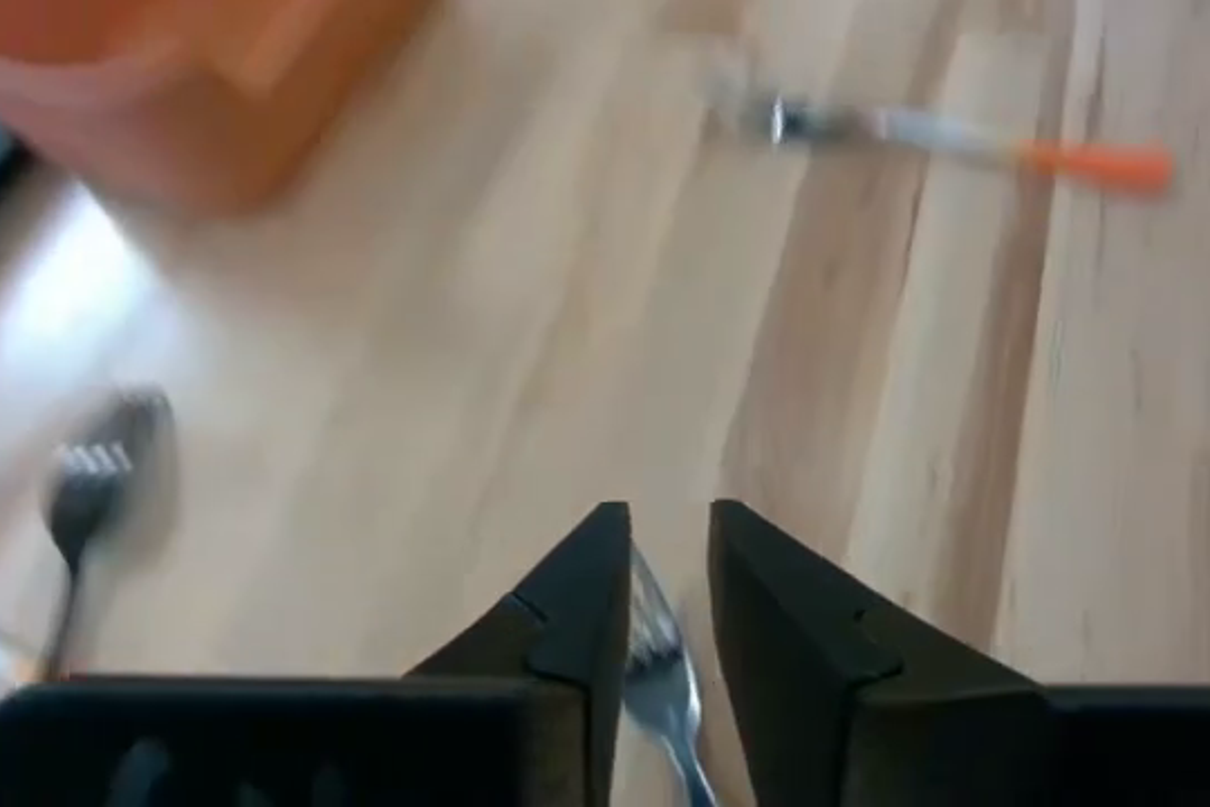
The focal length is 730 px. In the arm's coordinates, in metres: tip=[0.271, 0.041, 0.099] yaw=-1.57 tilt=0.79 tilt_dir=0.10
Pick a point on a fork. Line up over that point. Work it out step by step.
Fork: pixel (659, 680)
Spot straight below the gripper: (687, 637)
Error right in the picture ≈ -0.009 m
Error up in the picture ≈ -0.012 m
Picture right, in the arm's axes = (cos(yaw), sin(yaw)) = (cos(-1.57), sin(-1.57)) = (0.001, -1.000)
Picture up, in the arm's axes = (-sin(yaw), cos(yaw)) = (1.000, 0.001)
Move = error right × picture right + error up × picture up = -0.009 × (0.001, -1.000) + (-0.012) × (1.000, 0.001) = (-0.012, 0.009) m
Goal = tip + move = (0.271, 0.041) + (-0.012, 0.009) = (0.259, 0.050) m
Distance to move = √((-0.012)² + 0.009²) = 0.015 m
Already lined up (within 0.02 m)? 0.015 < 0.02, so yes
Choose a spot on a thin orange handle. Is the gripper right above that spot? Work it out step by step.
Thin orange handle: pixel (1132, 169)
Spot straight below the gripper: (687, 637)
Error right in the picture ≈ 0.167 m
Error up in the picture ≈ 0.159 m
Picture right, in the arm's axes = (cos(yaw), sin(yaw)) = (cos(-1.57), sin(-1.57)) = (0.001, -1.000)
Picture up, in the arm's axes = (-sin(yaw), cos(yaw)) = (1.000, 0.001)
Move = error right × picture right + error up × picture up = 0.167 × (0.001, -1.000) + 0.159 × (1.000, 0.001) = (0.159, -0.167) m
Goal = tip + move = (0.271, 0.041) + (0.159, -0.167) = (0.430, -0.126) m
Distance to move = √(0.159² + (-0.167)²) = 0.231 m
Lined up (within 0.02 m)? 0.231 ≥ 0.02, so no
